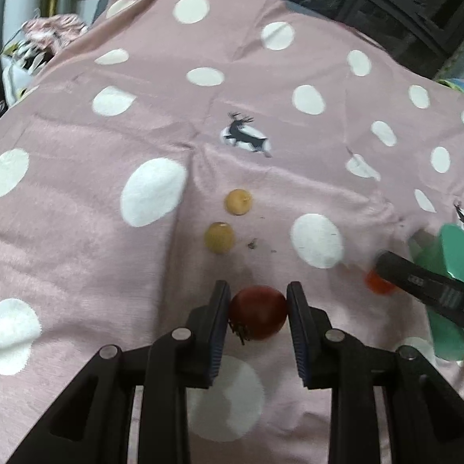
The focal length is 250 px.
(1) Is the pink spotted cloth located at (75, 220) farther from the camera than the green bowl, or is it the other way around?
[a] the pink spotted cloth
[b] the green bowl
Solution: [b]
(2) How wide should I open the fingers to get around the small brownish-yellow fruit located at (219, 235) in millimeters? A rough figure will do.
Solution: 26 mm
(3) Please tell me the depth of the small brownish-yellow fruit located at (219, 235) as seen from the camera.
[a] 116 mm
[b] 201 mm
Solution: [b]
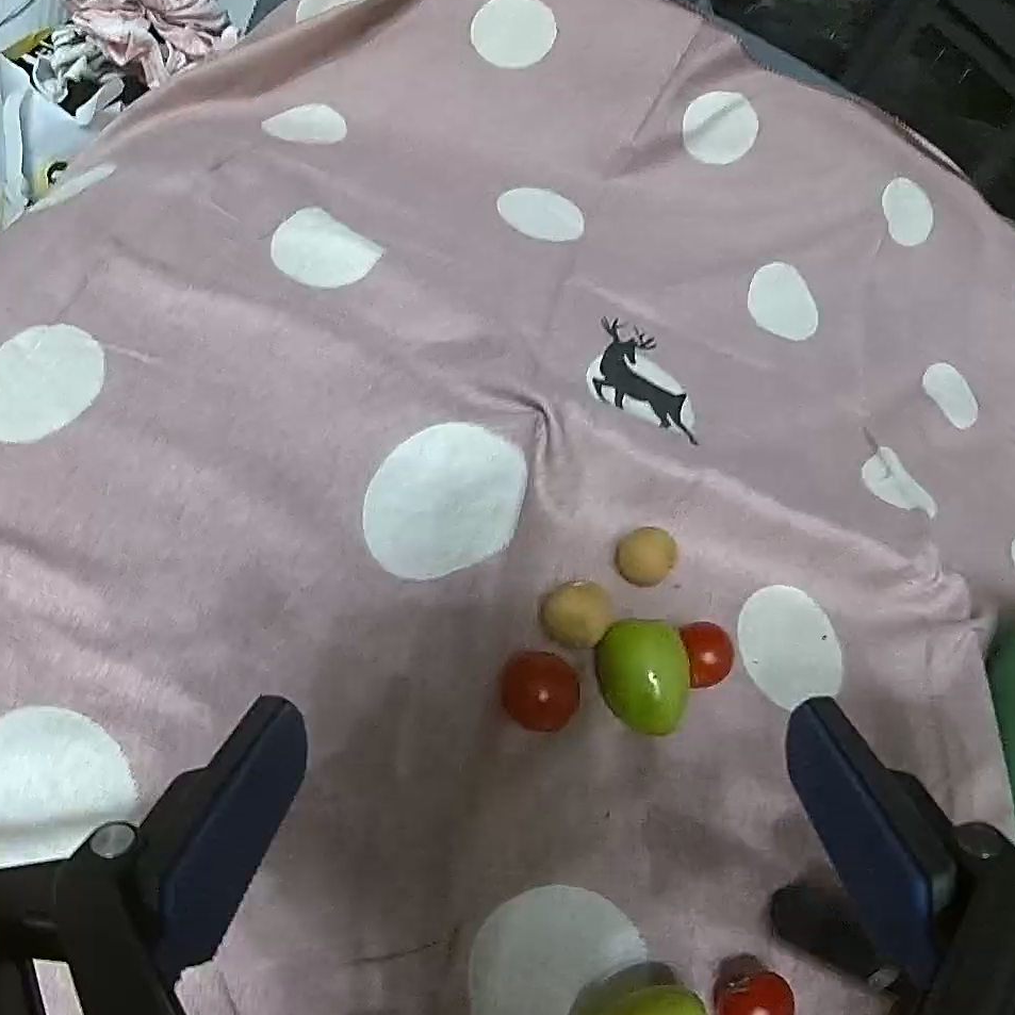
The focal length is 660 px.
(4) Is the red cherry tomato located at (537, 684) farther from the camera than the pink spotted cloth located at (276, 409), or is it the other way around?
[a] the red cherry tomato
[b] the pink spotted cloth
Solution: [b]
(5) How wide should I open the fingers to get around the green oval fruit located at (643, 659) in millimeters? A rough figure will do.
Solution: 34 mm
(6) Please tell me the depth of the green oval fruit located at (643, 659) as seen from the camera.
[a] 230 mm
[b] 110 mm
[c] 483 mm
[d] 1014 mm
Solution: [a]
